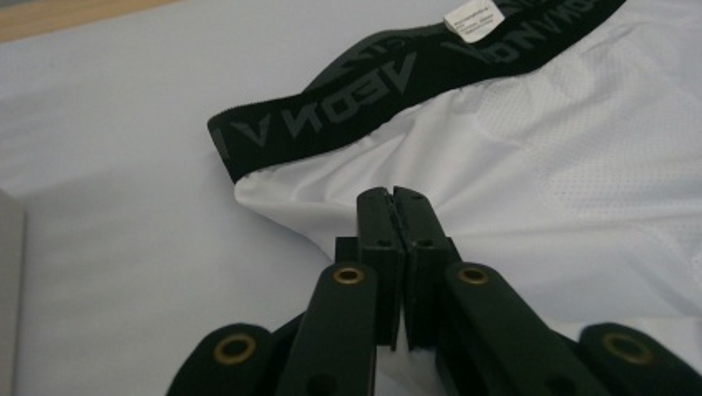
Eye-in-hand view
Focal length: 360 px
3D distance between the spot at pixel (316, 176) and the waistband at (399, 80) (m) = 0.07
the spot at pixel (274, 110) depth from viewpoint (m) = 0.17
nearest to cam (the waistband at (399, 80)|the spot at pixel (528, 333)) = spot at pixel (528, 333)
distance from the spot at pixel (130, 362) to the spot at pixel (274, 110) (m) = 0.12
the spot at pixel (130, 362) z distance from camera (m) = 0.12
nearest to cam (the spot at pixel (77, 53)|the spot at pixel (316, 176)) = spot at pixel (316, 176)
